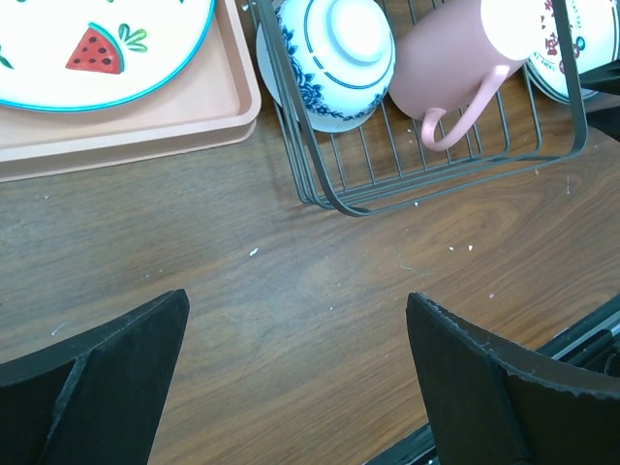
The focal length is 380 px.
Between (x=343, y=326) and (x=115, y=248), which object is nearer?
(x=115, y=248)

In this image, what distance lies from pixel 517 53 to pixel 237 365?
315mm

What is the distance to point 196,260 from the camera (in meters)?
0.296

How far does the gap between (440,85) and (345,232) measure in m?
0.146

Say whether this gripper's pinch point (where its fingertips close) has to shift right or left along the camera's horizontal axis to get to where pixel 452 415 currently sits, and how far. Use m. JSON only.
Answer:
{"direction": "right", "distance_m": 0.044}

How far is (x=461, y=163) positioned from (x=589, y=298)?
0.282 metres

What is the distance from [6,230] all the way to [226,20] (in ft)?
0.686

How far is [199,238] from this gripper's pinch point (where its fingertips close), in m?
0.172

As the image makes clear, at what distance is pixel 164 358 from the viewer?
12.4 centimetres

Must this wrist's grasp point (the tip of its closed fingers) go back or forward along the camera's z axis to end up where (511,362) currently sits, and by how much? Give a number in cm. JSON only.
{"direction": "back", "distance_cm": 6.9}

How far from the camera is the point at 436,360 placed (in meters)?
0.112

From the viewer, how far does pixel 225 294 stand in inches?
12.01

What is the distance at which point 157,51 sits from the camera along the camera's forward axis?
0.257m

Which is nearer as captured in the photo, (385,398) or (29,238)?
(29,238)

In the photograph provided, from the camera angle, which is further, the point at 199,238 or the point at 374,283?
the point at 374,283

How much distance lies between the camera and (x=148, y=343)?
113 mm

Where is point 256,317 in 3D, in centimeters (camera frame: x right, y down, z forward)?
(-5.0, 6.8, 31.5)

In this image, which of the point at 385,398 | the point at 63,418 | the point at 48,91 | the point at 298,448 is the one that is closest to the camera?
the point at 63,418

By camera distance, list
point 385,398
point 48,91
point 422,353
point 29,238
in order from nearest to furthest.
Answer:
1. point 422,353
2. point 48,91
3. point 29,238
4. point 385,398

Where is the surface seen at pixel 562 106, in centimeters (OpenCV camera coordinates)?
(31.6, -16.6, 47.9)

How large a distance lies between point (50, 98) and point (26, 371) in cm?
22.2

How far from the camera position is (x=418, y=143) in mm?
370

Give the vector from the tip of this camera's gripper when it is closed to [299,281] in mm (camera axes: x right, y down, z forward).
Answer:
(-6, 16, 183)

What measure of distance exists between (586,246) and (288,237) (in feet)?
1.380

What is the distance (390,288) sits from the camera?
370 millimetres

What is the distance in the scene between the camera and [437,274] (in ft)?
1.291

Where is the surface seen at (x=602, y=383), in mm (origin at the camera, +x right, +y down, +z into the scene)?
(49, 25, 64)
